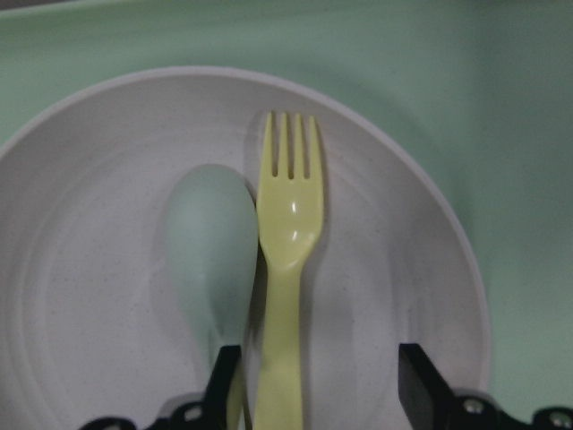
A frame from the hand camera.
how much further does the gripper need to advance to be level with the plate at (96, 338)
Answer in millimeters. Ignoring sideways offset, the plate at (96, 338) is ahead of the fingertips along the tool axis by 16 mm.
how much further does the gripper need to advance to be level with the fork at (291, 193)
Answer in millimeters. Ignoring sideways offset, the fork at (291, 193) is ahead of the fingertips along the tool axis by 6 mm.
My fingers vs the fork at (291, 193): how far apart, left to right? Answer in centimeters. I need to move sideways to line up with the fork at (291, 193), and the move is 1.1 cm to the left.
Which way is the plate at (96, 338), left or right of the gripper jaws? The lateral correction needed for the plate at (96, 338) is to the left.
